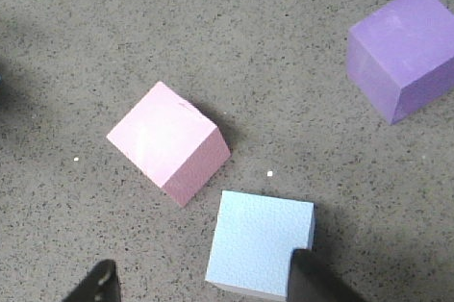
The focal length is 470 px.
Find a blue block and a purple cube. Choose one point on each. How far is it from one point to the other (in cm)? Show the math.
Blue block: at (261, 229), depth: about 29.6 cm
Purple cube: at (410, 51), depth: about 31.9 cm
Offset across the image: about 15.5 cm
Depth offset = 31.9 - 29.6 = 2.3 cm
Total distance = sqrt(offset across the image^2 + depth offset^2) = sqrt(15.5^2 + 2.3^2) = 15.7 cm
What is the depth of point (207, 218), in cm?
37.3
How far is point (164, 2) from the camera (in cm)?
46.0
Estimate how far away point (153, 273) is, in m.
0.37
